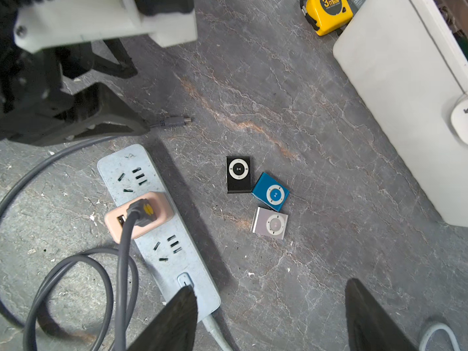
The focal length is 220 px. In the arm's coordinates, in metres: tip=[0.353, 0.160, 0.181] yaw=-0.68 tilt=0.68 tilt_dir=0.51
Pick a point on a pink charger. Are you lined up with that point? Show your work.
Pink charger: at (157, 212)
Where the gripper would land if lowered vertically: (225, 248)
Offset right in the picture ≈ -0.063 m
Offset up in the picture ≈ 0.037 m
Picture right, in the arm's axes = (cos(yaw), sin(yaw)) = (cos(-0.68), sin(-0.68)) = (0.778, -0.629)
Picture up, in the arm's axes = (-sin(yaw), cos(yaw)) = (0.629, 0.778)
Move = offset right * picture right + offset up * picture up = -0.063 * (0.778, -0.629) + 0.037 * (0.629, 0.778) = (-0.026, 0.068) m
New position = tip + move = (0.353, 0.160) + (-0.026, 0.068) = (0.327, 0.228) m
Distance to move = sqrt((-0.026)^2 + 0.068^2) = 0.073 m
Lined up (within 0.02 m)? 0.073 >= 0.02, so no
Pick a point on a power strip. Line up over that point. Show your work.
Power strip: at (126, 167)
Where the gripper would land if lowered vertically: (225, 248)
Offset right in the picture ≈ -0.100 m
Offset up in the picture ≈ 0.076 m
Picture right, in the arm's axes = (cos(yaw), sin(yaw)) = (cos(-0.68), sin(-0.68)) = (0.778, -0.629)
Picture up, in the arm's axes = (-sin(yaw), cos(yaw)) = (0.629, 0.778)
Move = offset right * picture right + offset up * picture up = -0.100 * (0.778, -0.629) + 0.076 * (0.629, 0.778) = (-0.030, 0.122) m
New position = tip + move = (0.353, 0.160) + (-0.030, 0.122) = (0.323, 0.282) m
Distance to move = sqrt((-0.030)^2 + 0.122^2) = 0.126 m
Already lined up (within 0.02 m)? 0.126 >= 0.02, so no
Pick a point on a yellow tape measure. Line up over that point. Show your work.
Yellow tape measure: at (330, 9)
Where the gripper would land if lowered vertically: (225, 248)
Offset right in the picture ≈ 0.125 m
Offset up in the picture ≈ 0.293 m
Picture right, in the arm's axes = (cos(yaw), sin(yaw)) = (cos(-0.68), sin(-0.68)) = (0.778, -0.629)
Picture up, in the arm's axes = (-sin(yaw), cos(yaw)) = (0.629, 0.778)
Move = offset right * picture right + offset up * picture up = 0.125 * (0.778, -0.629) + 0.293 * (0.629, 0.778) = (0.282, 0.149) m
New position = tip + move = (0.353, 0.160) + (0.282, 0.149) = (0.635, 0.309) m
Distance to move = sqrt(0.282^2 + 0.149^2) = 0.319 m
Already lined up (within 0.02 m)? 0.319 >= 0.02, so no
